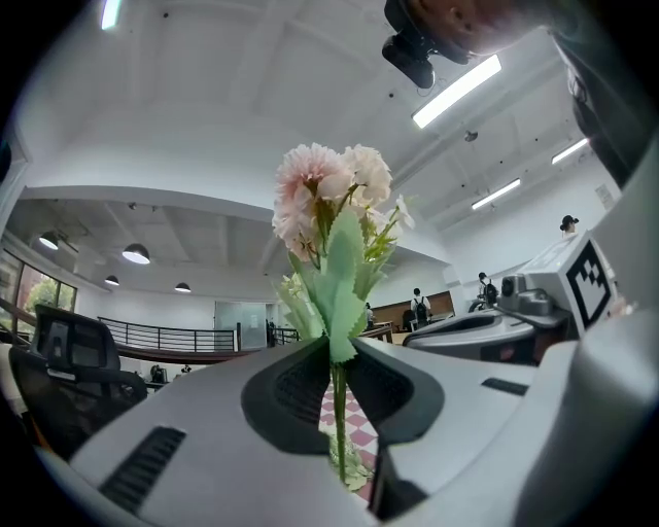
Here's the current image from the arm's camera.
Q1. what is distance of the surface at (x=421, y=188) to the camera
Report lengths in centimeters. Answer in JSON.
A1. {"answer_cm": 334.1}

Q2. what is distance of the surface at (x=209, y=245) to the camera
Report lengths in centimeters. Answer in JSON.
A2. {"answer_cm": 446.8}

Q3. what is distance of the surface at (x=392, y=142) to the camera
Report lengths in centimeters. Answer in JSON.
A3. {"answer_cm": 238.4}

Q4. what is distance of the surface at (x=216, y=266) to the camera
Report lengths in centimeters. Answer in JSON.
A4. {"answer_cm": 584.4}

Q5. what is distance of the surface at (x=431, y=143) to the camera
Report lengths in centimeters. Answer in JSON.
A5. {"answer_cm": 226.4}

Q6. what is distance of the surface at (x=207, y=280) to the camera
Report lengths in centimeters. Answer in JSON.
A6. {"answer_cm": 551.1}

